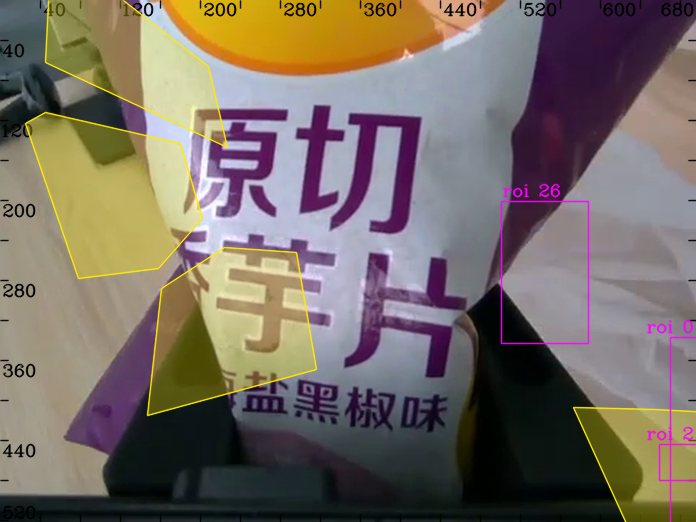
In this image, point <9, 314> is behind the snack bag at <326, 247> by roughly 0.313 m.
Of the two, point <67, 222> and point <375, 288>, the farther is point <67, 222>.
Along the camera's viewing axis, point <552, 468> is 0.068 m out.
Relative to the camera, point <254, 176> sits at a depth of 0.066 m.
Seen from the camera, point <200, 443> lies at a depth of 0.070 m.
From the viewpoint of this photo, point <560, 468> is 0.068 m away.
